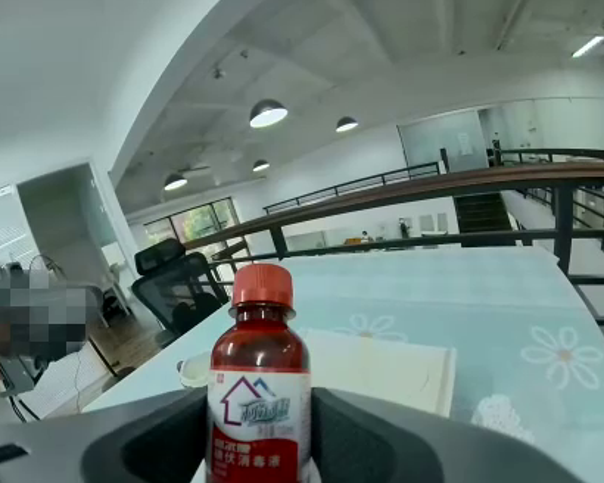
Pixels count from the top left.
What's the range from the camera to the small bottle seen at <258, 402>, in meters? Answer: about 0.072 m
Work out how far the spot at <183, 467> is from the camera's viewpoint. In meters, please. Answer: about 0.056 m
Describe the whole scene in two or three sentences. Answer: A dark gripper holds a bottle with a red cap in front of a pale blue table decorated with white flowers. Behind the table is a railing overlooking a large, bright indoor space with white walls and hanging lamps. A black office chair stands to the left.
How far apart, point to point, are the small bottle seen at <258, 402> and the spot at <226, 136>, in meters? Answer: about 6.325 m
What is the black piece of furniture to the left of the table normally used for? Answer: Sitting on
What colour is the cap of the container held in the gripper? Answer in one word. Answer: Red
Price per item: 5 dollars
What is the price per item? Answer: 5 dollars
